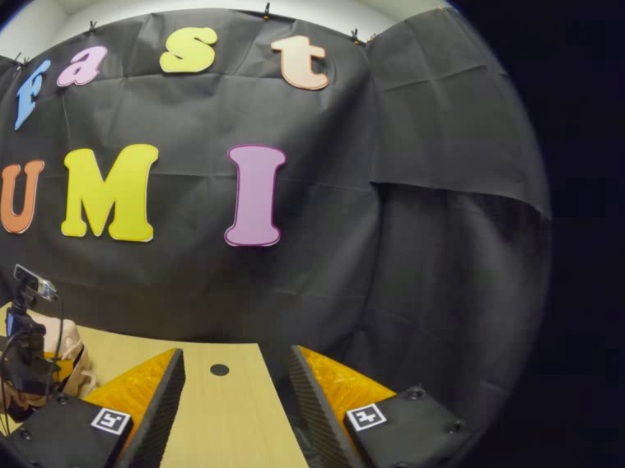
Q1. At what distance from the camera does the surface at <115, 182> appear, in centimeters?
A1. Somewhere near 61.0cm.

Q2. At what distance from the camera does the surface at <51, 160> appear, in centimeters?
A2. Somewhere near 52.1cm.

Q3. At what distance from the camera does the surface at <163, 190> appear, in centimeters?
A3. Somewhere near 66.3cm.

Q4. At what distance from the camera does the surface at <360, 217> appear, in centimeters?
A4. Somewhere near 89.8cm.

